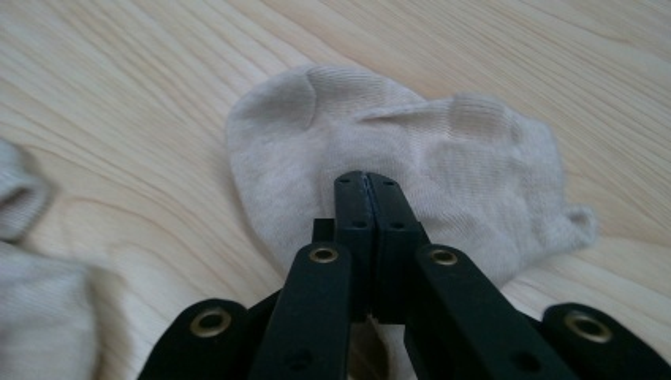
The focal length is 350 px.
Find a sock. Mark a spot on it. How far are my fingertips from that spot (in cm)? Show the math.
Where the fingertips would meet: at (362, 209), depth: about 11.2 cm
Sock: at (329, 122), depth: about 11.2 cm
Ahead = object depth - fingertip depth = 11.2 - 11.2 = 0.0 cm
Right of the fingertips: about -1.0 cm
Down from the fingertips: about -2.8 cm
Total distance = sqrt(ahead^2 + right^2 + down^2) = sqrt(0.0^2 + (-1.0)^2 + (-2.8)^2) = 3.0 cm
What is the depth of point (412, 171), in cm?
10.3
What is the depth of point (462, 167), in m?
0.10
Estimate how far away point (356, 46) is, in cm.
14.8
